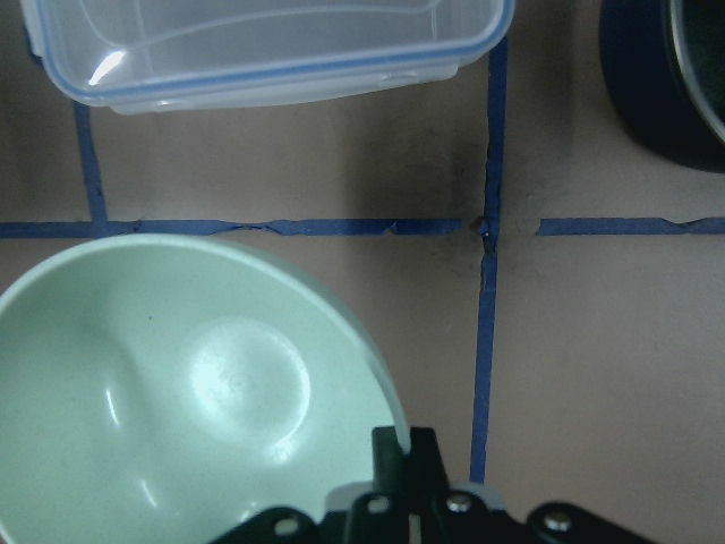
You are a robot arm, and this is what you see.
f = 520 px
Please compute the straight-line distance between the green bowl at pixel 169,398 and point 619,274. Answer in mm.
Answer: 260 millimeters
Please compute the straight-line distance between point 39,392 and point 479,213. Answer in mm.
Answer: 235 millimeters
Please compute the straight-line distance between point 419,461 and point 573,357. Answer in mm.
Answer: 227 millimeters
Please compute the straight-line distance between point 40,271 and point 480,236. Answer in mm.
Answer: 231 millimeters
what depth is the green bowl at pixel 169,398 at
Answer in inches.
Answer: 8.1 inches
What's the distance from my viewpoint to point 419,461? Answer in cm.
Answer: 13.5 centimeters
